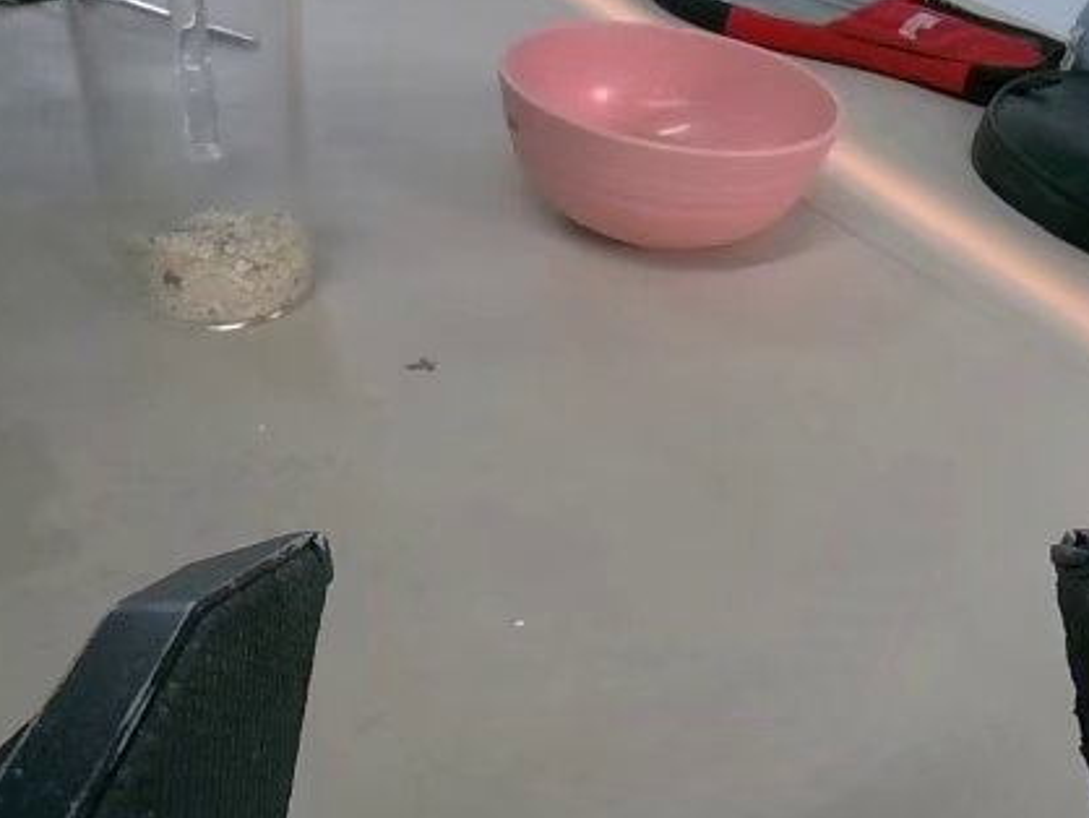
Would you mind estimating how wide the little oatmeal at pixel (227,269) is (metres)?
About 0.038 metres
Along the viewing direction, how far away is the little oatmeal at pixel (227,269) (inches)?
About 13.0 inches
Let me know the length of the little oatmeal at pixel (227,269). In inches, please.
About 2.1 inches
